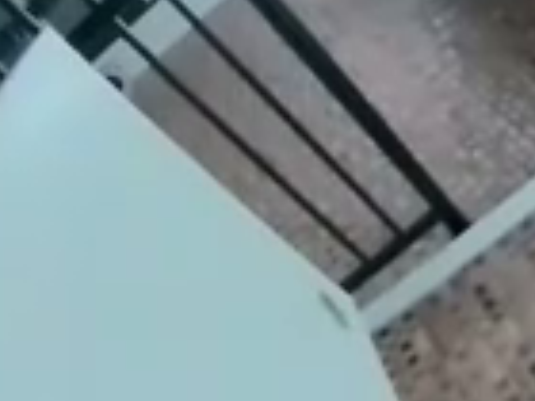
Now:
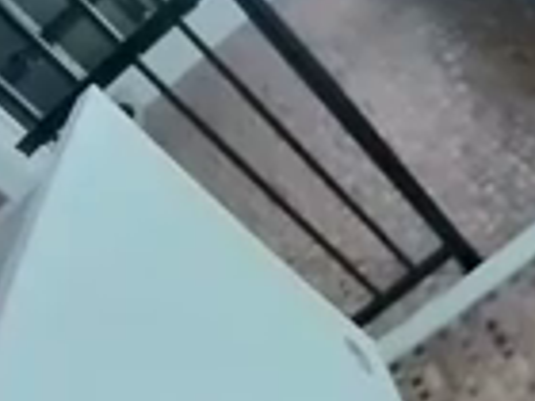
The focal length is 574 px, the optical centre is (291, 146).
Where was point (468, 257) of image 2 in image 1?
[456, 221]
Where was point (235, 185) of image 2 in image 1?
[223, 154]
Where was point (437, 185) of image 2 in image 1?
[425, 150]
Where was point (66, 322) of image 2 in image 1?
out of view
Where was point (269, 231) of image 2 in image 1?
[257, 199]
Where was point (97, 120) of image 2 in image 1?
[49, 59]
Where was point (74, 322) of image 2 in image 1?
out of view
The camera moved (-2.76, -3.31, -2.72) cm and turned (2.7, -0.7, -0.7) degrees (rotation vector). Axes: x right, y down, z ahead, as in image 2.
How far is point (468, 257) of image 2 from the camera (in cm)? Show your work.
Match in image 1: (456, 221)
Lens distortion: small
Without the rotation = (456, 221) rotated by (-2.7, 0.7, 0.7) degrees = (464, 251)
Shift in y = 251 - 257 = -6 px, too small to triangulate
Depth: about 198.5 cm
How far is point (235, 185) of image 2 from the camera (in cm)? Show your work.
Match in image 1: (223, 154)
Lens distortion: small
Without the rotation = (223, 154) rotated by (-2.7, 0.7, 0.7) degrees = (230, 180)
Shift in x = 230 - 235 = -5 px, too small to triangulate
Depth: about 363.5 cm
